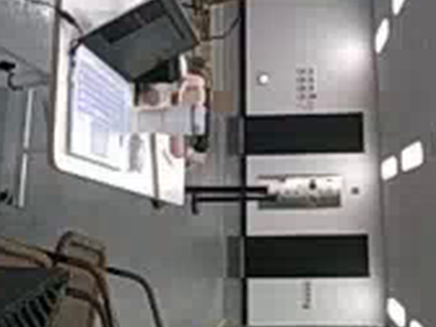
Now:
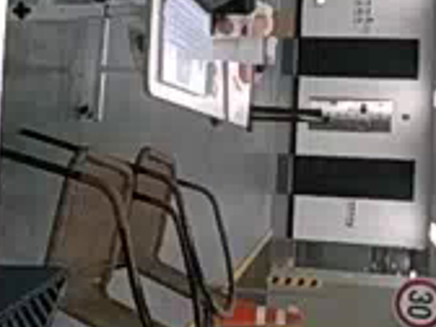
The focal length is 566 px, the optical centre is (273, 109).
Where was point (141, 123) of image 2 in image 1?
[69, 208]
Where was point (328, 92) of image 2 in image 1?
[276, 169]
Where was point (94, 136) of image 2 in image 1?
[15, 225]
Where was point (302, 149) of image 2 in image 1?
[252, 229]
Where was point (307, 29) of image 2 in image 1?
[252, 108]
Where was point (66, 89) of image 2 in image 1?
out of view
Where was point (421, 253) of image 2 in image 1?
out of view
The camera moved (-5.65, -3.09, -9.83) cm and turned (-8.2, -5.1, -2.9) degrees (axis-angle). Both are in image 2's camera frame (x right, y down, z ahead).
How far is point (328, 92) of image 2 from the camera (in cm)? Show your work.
Same point in image 1: (276, 169)
Lens distortion: small
Without the rotation = (276, 169) rotated by (8.2, 5.1, 2.9) degrees = (325, 89)
Disparity in x = 325 − 328 = -3 px, too small to triangulate
Depth ≈ 937.1 cm
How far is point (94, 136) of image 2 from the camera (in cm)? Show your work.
Same point in image 1: (15, 225)
Lens distortion: small
Without the rotation = (15, 225) rotated by (8.2, 5.1, 2.9) degrees = (74, 129)
Disparity in x = 74 − 94 = -20 px
Pixels from centre = 74 − 273 = -199 px
Depth = (focal length × move right − pixels from centre × move ahead) ÷ disparity = (566 × (-5.65) − (-199) × (-9.83)) ÷ (-20) = (-3197.9 − 1956.17) ÷ (-20) = -5154.07 ÷ (-20) = 257.7 cm
